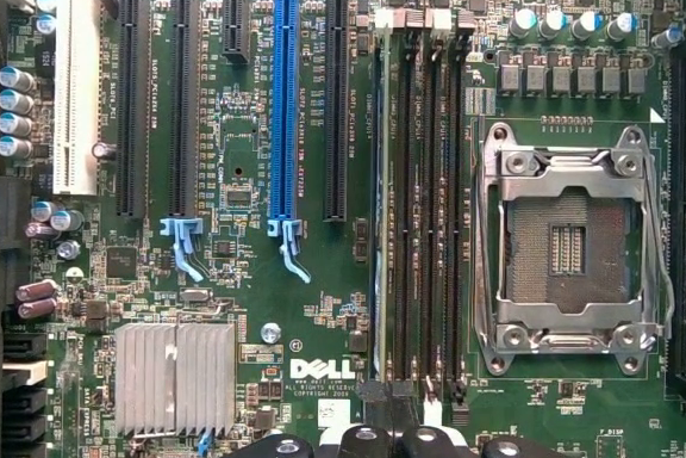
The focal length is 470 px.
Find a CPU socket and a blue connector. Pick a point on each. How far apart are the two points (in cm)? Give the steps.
CPU socket: at (568, 239), depth ≈ 19.2 cm
Blue connector: at (181, 229), depth ≈ 17.8 cm
Difference across the image ≈ 15.3 cm
Depth difference = 19.2 − 17.8 = 1.4 cm
Straight-line distance = √(difference across the image² + depth difference²) = √(15.3² + 1.4²) = 15.4 cm
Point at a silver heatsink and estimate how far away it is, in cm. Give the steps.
Position in the image: (176, 370)
Edge pixels: (116, 378), (235, 378)
Apparent size = 235 − 116 = 119 px
True size ≈ 4.5 cm
Depth = focal length × true size ÷ apparent size = 470 × 4.5 ÷ 119 = 17.8 cm
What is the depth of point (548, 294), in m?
0.191
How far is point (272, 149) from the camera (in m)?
0.183
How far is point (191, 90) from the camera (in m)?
0.188
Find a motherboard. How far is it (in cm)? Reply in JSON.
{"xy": [309, 161], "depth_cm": 19.2}
